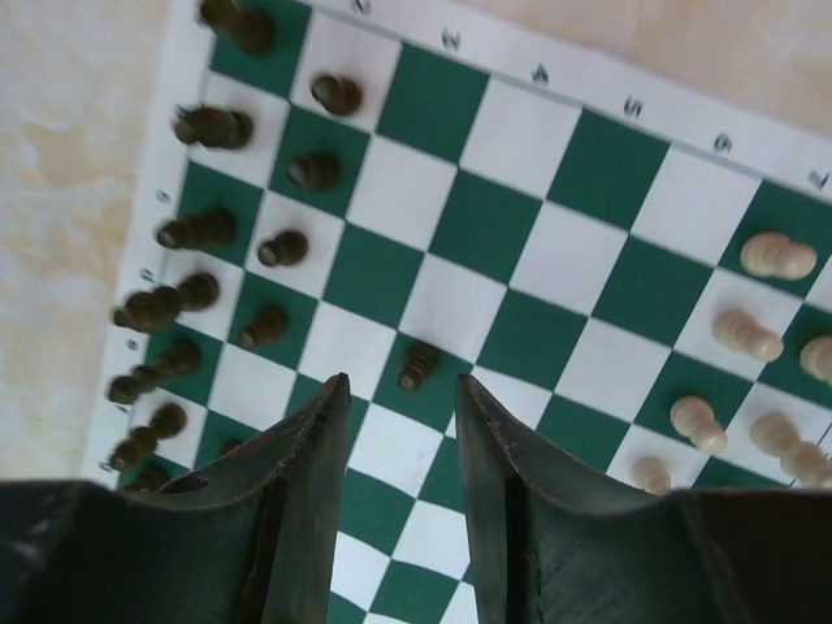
Tell me where the dark brown pawn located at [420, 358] is, measured from the fingertips: x, y, z in cm, camera axes x right, y down, z forward.
Answer:
(0.6, -0.2, 6.8)
What would the camera-frame (x right, y down, z forward) coordinates of the dark brown rook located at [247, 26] be, in cm, if you shifted the origin to the gripper's fingertips?
Answer:
(-5.8, -12.6, 3.5)
